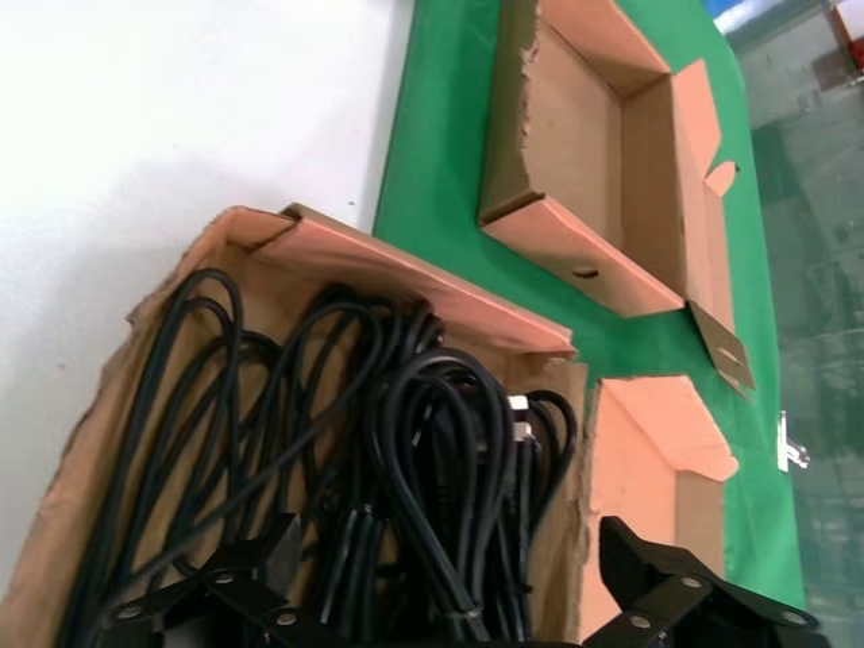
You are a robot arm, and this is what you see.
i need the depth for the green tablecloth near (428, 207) 31.8cm.
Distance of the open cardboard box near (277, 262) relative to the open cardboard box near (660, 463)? 32.3cm.
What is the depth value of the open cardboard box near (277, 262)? 23.9cm.
